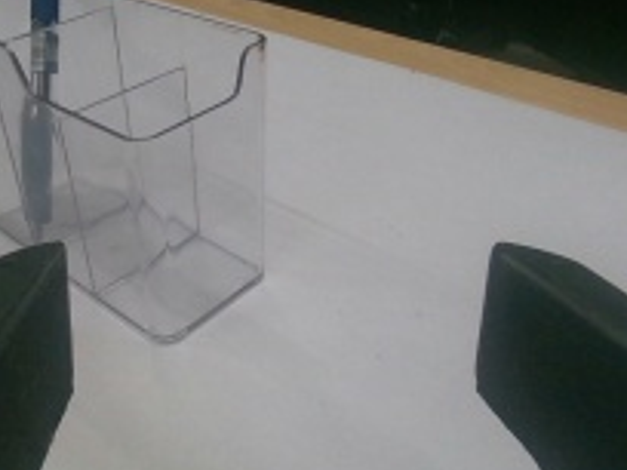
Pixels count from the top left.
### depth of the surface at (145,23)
around 255 millimeters

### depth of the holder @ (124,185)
around 205 millimeters

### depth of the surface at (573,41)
around 2034 millimeters

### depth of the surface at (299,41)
around 507 millimeters

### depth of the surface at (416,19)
around 1916 millimeters

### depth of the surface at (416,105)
around 420 millimeters

